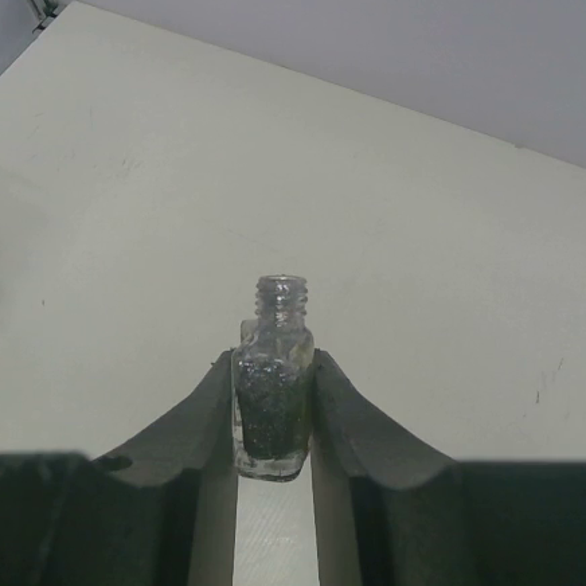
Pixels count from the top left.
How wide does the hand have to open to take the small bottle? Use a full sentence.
A grasp on the small bottle requires a jaw opening of about 18 millimetres.
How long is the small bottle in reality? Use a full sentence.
From one end to the other, the small bottle is roughly 46 millimetres.
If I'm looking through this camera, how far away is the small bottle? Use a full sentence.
Measured from the camera, the small bottle is 115 millimetres away.
